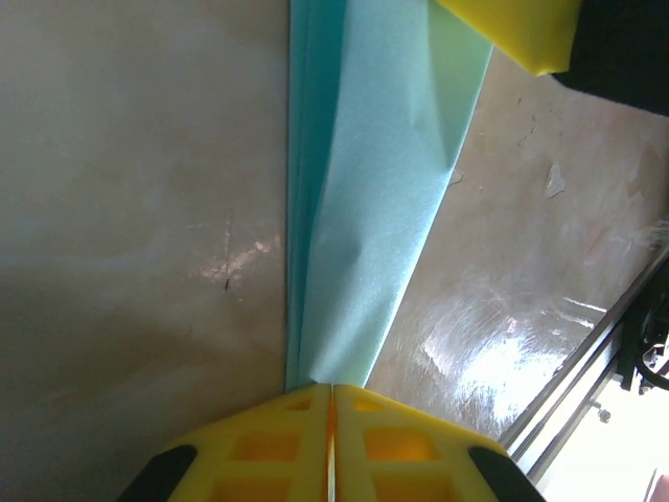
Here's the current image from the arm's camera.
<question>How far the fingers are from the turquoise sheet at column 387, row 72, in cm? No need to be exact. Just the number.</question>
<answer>7</answer>
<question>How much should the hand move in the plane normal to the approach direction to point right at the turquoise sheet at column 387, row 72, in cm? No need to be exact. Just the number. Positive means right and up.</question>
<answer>1, 7</answer>
